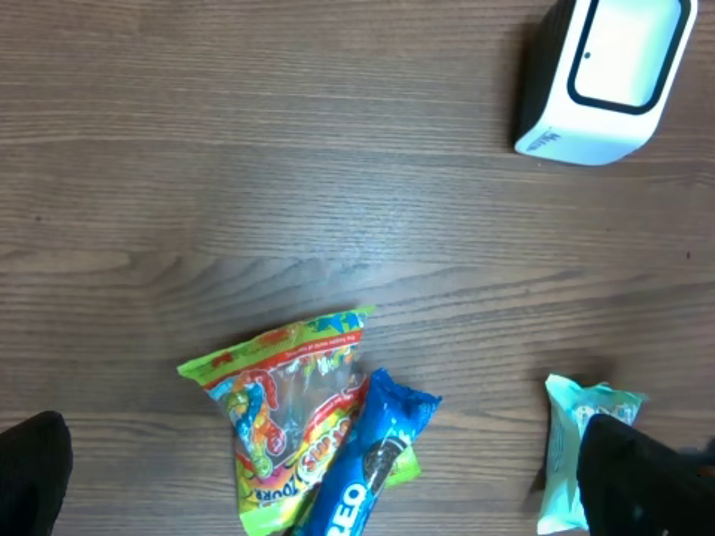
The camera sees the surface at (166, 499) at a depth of 36.1cm.
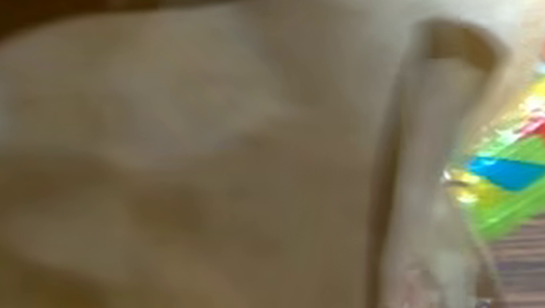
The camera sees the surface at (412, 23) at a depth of 14.7cm.
